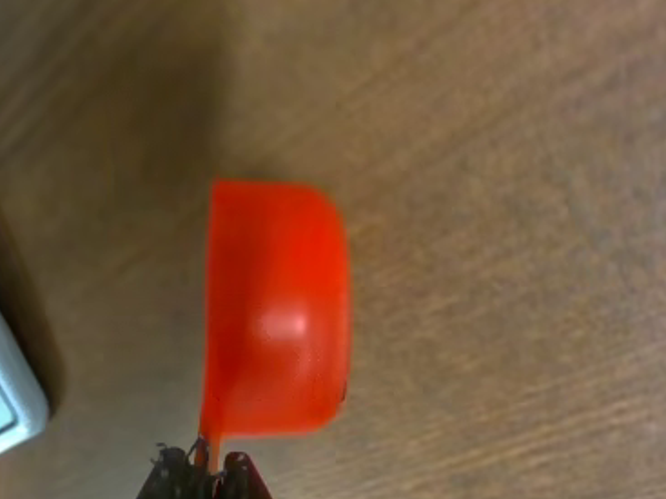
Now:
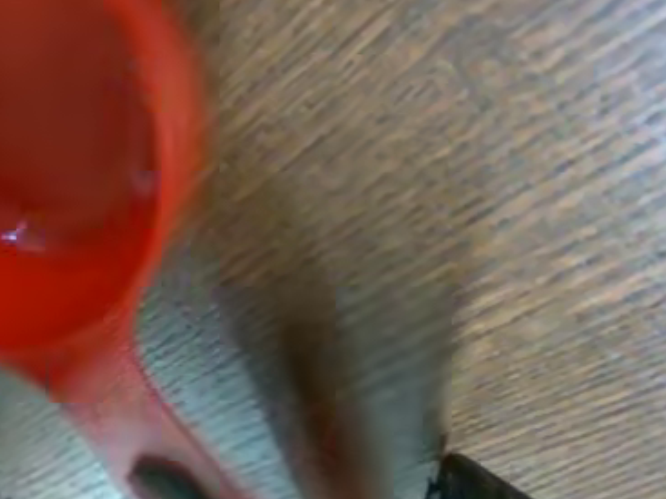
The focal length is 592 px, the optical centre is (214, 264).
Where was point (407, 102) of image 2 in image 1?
[585, 285]
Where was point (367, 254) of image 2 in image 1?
[546, 367]
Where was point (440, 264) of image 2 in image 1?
[592, 380]
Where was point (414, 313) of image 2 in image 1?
[571, 409]
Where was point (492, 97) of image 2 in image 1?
[636, 291]
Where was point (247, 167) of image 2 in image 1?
[479, 303]
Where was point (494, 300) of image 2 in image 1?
[625, 409]
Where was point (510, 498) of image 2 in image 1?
on the gripper
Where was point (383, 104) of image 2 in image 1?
[571, 283]
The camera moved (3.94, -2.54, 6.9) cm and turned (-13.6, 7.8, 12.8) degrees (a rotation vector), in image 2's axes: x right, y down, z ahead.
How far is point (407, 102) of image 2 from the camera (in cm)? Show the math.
Same point in image 1: (585, 285)
Lens distortion: small
Without the rotation = (585, 285) rotated by (13.6, -7.8, -12.8) degrees = (472, 75)
Disparity in x = 472 - 407 = 65 px
Pixels from centre = 472 - 214 = 258 px
Depth = (focal length * move right - pixels from centre * move ahead) / disparity = (592 * 3.94 - 258 * 6.9) / 65 = (2332.48 - 1780.2) / 65 = 552.28 / 65 = 8.5 cm
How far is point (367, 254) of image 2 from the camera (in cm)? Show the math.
Same point in image 1: (546, 367)
Lens distortion: small
Without the rotation = (546, 367) rotated by (13.6, -7.8, -12.8) degrees = (446, 162)
Disparity in y = 162 - 254 = -92 px
Pixels from centre = 162 - 264 = -102 px
Depth = (focal length * move down - pixels from centre * move ahead) / disparity = (592 * (-2.54) - (-102) * 6.9) / (-92) = (-1503.68 - (-703.8)) / (-92) = -799.88 / (-92) = 8.7 cm
